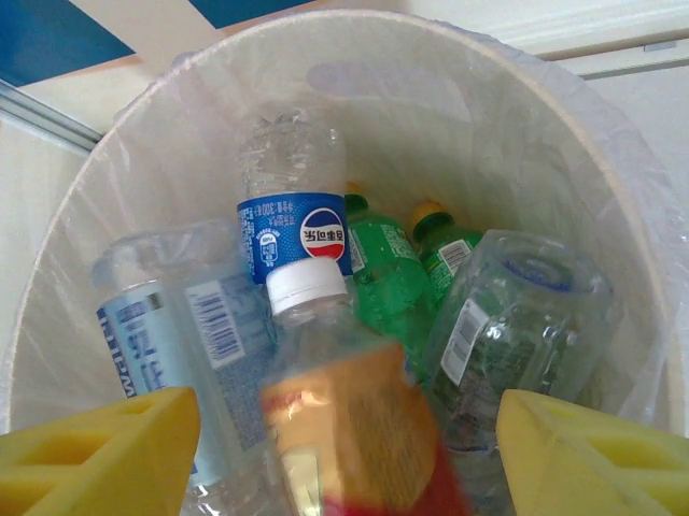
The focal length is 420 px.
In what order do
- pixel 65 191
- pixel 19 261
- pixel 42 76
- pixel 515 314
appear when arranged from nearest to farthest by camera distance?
1. pixel 515 314
2. pixel 42 76
3. pixel 19 261
4. pixel 65 191

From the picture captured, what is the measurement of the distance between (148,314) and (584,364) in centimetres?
14.9

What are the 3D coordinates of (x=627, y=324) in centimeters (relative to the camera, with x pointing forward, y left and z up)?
(10.9, -7.4, -1.7)

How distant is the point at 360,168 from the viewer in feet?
0.908

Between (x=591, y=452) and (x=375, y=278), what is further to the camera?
(x=375, y=278)

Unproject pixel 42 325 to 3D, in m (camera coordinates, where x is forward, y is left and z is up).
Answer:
(0.209, 0.150, -0.034)

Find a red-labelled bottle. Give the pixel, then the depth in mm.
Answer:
(355, 419), 133 mm

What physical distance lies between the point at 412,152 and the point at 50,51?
20.68 inches

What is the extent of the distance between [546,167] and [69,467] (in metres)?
0.148

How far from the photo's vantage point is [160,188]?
0.234 metres

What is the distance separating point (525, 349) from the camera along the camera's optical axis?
129mm

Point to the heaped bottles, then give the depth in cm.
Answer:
(291, 230), 19.5 cm

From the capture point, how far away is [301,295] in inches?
6.93

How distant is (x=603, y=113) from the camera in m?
0.114

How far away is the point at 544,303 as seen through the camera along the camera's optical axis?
13.1 cm

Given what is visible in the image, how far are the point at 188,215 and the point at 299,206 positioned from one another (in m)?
0.092

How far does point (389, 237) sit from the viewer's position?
254mm

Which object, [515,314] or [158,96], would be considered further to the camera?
[158,96]

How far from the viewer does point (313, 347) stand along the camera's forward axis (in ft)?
0.515
